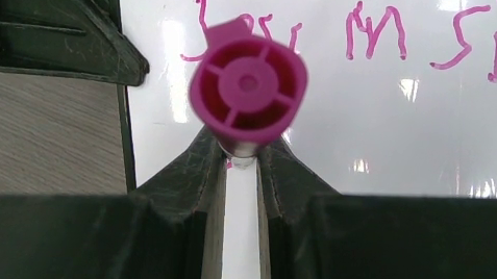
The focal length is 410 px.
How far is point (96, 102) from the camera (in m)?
0.329
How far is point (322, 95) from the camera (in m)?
0.183
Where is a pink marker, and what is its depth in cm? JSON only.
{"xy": [249, 82], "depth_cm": 6.4}
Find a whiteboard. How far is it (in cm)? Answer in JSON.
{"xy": [439, 46], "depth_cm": 16.6}
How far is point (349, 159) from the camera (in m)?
0.187
